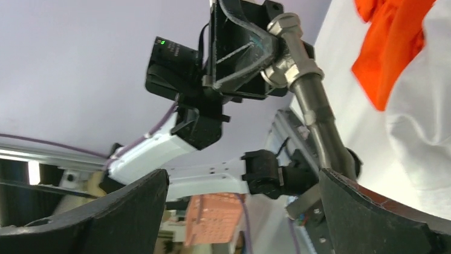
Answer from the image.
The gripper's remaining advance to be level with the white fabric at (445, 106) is 3.8 in.
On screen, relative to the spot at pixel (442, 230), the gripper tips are higher.
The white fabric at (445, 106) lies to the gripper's right.
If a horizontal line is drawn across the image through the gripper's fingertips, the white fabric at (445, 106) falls above it.
